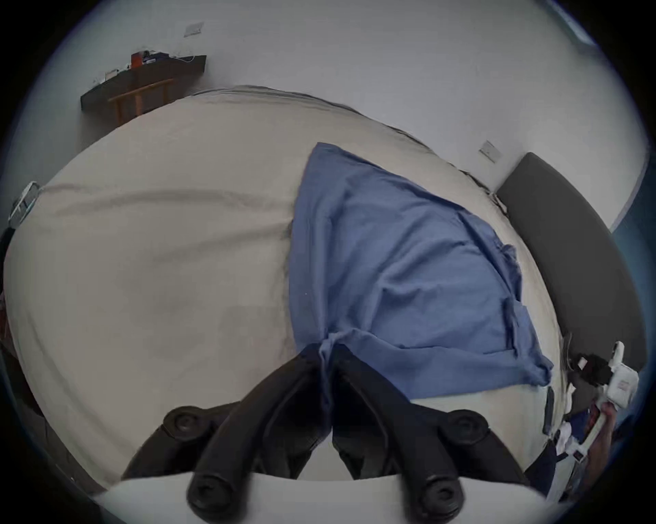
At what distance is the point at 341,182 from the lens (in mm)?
316

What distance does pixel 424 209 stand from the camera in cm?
36.8

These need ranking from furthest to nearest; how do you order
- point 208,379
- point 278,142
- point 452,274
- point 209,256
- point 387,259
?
point 278,142 > point 452,274 > point 387,259 > point 209,256 > point 208,379

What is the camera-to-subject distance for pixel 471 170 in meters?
1.01

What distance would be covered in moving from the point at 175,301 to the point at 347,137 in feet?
1.98

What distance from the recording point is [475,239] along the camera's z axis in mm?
394

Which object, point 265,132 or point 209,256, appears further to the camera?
point 265,132

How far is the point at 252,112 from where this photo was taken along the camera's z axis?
477 millimetres

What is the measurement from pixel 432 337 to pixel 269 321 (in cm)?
18.4

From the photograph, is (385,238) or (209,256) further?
(385,238)

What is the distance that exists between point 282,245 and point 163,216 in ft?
0.53

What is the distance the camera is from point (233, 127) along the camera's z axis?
37.3 centimetres

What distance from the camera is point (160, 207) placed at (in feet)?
0.61

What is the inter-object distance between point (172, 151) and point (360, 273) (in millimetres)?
417

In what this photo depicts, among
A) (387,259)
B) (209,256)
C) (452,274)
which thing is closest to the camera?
(209,256)

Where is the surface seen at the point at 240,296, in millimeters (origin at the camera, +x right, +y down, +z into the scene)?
(-82, 32, 169)

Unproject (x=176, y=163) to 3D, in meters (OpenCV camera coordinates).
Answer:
(-0.266, -0.174, 0.242)

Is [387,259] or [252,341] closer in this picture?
[252,341]

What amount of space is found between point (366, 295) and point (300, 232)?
0.353ft

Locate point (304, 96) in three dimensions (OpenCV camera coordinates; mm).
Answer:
(-137, -984, 862)

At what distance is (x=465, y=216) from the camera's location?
0.42 metres

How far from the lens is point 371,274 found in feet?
0.73

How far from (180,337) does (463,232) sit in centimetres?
53.4
